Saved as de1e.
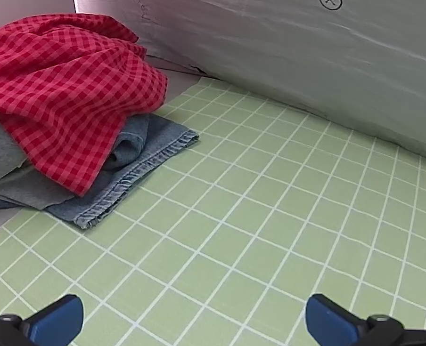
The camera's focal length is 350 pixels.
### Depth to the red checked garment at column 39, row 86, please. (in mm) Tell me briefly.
About 333 mm.

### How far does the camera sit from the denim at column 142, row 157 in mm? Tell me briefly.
420 mm, roughly.

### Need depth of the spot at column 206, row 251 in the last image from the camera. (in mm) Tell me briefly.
Approximately 328 mm.

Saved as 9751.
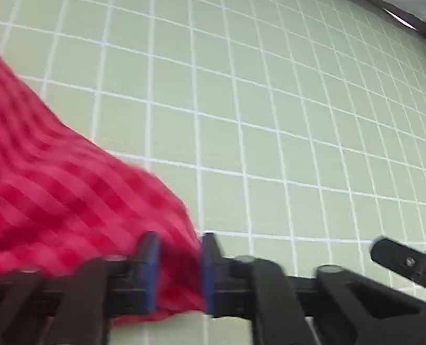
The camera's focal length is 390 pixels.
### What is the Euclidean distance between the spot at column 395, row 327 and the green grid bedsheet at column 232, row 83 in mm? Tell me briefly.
I get 274 mm.

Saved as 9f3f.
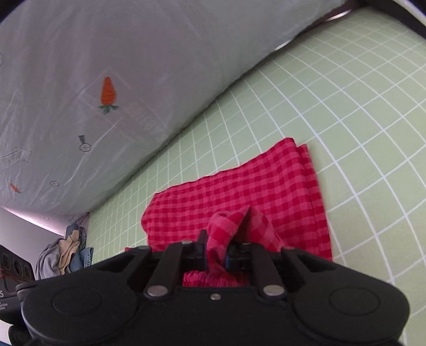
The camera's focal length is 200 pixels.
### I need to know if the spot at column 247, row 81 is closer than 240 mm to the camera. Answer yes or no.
No.

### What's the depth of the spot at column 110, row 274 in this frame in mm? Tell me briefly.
That's 58 mm.

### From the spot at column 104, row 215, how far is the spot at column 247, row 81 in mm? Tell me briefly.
About 582 mm.

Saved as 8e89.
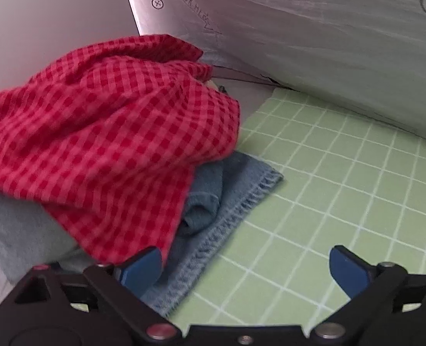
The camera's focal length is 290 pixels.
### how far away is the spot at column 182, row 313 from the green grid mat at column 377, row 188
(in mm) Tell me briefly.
Just about 250 mm.

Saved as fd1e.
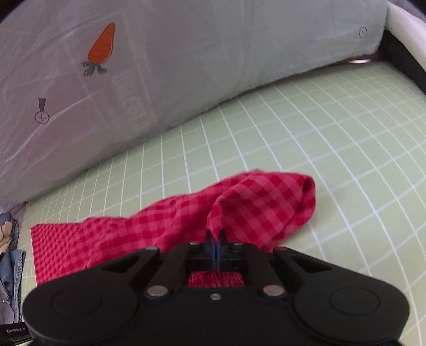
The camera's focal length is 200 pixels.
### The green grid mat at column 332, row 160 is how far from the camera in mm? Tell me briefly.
It's 217 mm away.

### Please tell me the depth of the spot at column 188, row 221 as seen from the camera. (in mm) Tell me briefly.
It's roughly 158 mm from the lens.

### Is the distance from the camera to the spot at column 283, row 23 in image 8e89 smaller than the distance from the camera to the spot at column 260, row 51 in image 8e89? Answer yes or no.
Yes.

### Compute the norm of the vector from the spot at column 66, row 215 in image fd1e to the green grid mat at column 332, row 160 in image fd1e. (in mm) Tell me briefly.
approx 478 mm

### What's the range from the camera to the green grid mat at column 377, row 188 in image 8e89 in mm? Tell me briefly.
Roughly 288 mm from the viewpoint.

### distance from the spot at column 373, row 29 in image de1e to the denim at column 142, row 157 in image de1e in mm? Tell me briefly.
Straight line: 324 mm.

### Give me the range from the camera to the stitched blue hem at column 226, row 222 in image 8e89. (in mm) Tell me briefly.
Depth: 287 mm.

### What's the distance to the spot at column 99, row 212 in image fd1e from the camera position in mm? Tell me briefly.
I'd say 285 mm.

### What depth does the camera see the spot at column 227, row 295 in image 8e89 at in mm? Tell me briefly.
Depth: 244 mm.

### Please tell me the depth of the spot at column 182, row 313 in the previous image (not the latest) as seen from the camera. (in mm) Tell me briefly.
Its depth is about 240 mm.

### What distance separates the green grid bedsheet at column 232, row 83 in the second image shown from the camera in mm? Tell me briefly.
The depth is 321 mm.

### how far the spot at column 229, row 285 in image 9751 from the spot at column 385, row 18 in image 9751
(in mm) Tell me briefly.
My estimate is 632 mm.

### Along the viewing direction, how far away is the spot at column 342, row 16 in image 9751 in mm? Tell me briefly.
494 mm or so.

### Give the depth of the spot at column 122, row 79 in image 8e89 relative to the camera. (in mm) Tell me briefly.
About 272 mm.

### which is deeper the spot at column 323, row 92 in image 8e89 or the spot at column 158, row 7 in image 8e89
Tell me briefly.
Looks like the spot at column 158, row 7 in image 8e89.

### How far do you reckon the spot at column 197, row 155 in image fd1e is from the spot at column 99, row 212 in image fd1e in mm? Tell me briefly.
That's roughly 191 mm.

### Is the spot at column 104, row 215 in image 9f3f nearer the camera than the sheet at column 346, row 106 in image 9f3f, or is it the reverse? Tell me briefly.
The sheet at column 346, row 106 in image 9f3f, by the look of it.

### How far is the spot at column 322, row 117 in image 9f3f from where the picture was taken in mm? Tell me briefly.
Approximately 226 mm.

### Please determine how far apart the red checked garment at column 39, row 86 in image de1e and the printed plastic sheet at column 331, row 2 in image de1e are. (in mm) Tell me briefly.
349 mm or so.

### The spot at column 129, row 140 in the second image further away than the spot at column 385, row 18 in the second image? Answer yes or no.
No.

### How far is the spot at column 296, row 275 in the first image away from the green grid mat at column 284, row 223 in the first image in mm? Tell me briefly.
It comes to 68 mm.

